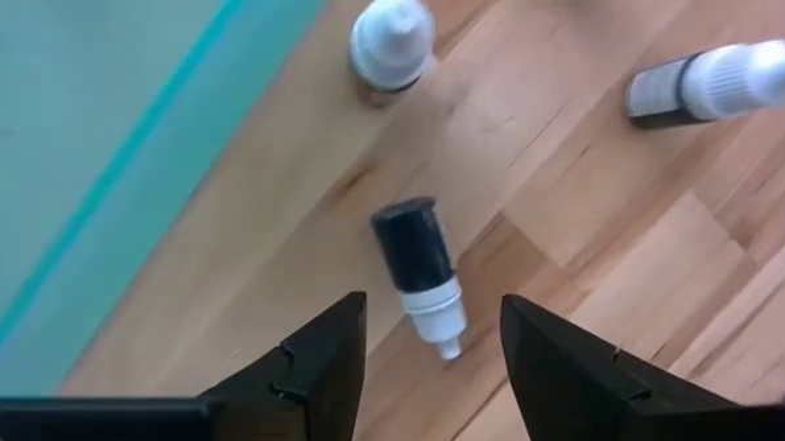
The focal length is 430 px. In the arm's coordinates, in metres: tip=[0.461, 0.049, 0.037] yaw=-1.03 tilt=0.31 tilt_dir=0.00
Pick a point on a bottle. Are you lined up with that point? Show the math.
Bottle: at (732, 79)
Spot straight below the gripper: (434, 308)
Error right in the image: about 0.065 m
Error up in the image: about 0.058 m
Image right, in the arm's axes = (cos(yaw), sin(yaw)) = (cos(-1.03), sin(-1.03)) = (0.515, -0.857)
Image up, in the arm's axes = (-sin(yaw), cos(yaw)) = (0.857, 0.515)
Move = error right * image right + error up * image up = 0.065 * (0.515, -0.857) + 0.058 * (0.857, 0.515) = (0.083, -0.026) m
New position = tip + move = (0.461, 0.049) + (0.083, -0.026) = (0.544, 0.023) m
Distance to move = sqrt(0.083^2 + (-0.026)^2) = 0.087 m
Lined up (within 0.02 m)? 0.087 >= 0.02, so no
